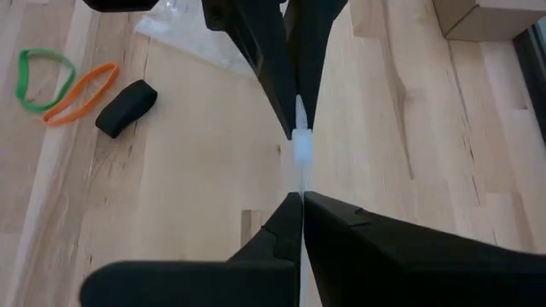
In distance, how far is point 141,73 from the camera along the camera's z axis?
27.8 cm

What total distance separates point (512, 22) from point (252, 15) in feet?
1.273

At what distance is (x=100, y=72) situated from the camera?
271mm

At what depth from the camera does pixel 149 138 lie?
26.0 cm

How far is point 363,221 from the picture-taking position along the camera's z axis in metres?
0.068

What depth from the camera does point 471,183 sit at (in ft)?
0.981

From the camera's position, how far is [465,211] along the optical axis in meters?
0.288

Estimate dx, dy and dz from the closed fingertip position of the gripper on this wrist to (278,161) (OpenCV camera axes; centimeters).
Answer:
(-0.6, -1.2, 16.4)

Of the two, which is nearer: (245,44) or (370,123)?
(245,44)

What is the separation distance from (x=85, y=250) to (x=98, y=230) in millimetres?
17

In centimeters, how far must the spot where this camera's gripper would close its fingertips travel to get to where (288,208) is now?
2.2

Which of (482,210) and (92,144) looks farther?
(482,210)

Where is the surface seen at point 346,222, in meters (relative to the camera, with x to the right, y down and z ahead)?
(0.018, 0.016, 0.067)

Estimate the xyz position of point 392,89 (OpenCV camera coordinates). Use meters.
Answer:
(0.137, -0.076, 0.319)

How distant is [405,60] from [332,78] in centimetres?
10.1

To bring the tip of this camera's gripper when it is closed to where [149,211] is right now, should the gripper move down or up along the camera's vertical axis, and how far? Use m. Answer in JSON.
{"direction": "down", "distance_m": 0.031}

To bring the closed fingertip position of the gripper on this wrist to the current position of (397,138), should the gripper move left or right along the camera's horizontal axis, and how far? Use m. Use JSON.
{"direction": "right", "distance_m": 0.124}

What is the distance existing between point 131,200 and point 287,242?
0.219 metres

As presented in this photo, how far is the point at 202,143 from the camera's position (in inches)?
10.50

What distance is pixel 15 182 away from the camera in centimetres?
23.3

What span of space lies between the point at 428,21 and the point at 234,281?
427mm

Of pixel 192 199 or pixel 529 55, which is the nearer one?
pixel 192 199

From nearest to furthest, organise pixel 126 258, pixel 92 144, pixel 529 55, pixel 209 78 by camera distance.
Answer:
pixel 126 258 < pixel 92 144 < pixel 209 78 < pixel 529 55

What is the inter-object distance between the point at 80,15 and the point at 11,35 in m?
0.064

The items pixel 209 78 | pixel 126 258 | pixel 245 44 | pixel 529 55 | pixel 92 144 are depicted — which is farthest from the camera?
pixel 529 55

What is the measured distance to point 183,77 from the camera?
283mm

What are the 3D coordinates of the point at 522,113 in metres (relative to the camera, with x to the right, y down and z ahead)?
(0.307, -0.051, 0.338)
